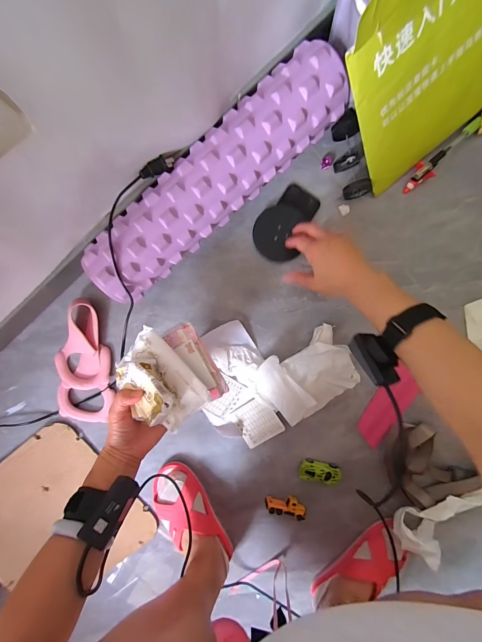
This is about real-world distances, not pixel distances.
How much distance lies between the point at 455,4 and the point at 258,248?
0.350 meters

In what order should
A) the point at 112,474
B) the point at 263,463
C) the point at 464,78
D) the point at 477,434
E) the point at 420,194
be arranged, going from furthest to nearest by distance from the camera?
the point at 263,463, the point at 420,194, the point at 464,78, the point at 112,474, the point at 477,434

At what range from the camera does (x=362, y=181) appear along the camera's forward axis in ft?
1.514

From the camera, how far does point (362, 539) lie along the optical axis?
0.535 m

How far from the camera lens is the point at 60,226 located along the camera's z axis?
0.412 m

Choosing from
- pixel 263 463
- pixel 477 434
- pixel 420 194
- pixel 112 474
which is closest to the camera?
pixel 477 434

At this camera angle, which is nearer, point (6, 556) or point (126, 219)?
point (126, 219)

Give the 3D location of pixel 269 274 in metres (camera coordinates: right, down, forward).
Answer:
(0.049, -0.081, 0.504)

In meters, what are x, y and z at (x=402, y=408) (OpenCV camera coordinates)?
(0.299, 0.163, 0.518)

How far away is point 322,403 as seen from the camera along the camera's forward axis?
20.68 inches

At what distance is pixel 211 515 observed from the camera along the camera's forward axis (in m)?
0.527

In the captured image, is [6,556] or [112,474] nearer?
[112,474]

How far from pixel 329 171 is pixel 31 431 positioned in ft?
2.361

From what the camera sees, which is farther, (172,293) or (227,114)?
(172,293)

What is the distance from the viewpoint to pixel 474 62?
39.2 cm

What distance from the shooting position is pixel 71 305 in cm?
49.0

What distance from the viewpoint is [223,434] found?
1.738ft

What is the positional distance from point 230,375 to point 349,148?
42.7 centimetres

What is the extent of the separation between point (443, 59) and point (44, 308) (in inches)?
27.53

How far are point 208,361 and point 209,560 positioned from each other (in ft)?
1.200

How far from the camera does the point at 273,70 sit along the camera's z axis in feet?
1.327

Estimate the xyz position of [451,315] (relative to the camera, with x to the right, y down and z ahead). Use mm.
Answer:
(371, -9, 503)

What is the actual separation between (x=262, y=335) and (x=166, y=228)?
23.8cm
